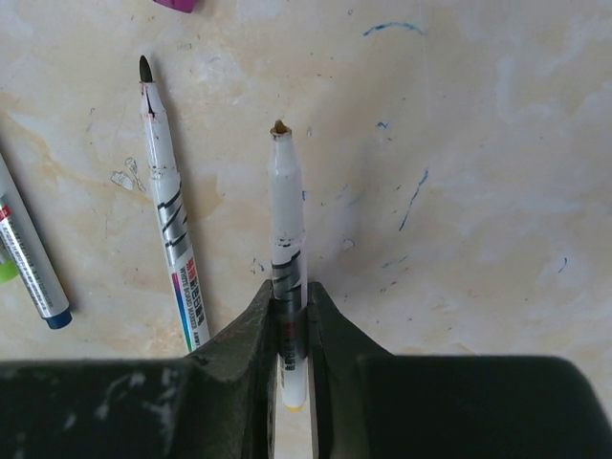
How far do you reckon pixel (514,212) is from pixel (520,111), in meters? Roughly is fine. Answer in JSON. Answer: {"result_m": 0.04}
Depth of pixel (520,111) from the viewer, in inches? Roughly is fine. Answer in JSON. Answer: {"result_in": 5}
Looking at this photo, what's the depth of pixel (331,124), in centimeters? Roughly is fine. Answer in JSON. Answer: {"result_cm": 12}
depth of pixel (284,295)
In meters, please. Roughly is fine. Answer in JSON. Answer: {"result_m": 0.11}
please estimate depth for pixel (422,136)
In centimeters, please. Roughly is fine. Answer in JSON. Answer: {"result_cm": 12}
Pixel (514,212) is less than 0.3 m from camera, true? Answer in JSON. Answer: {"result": true}
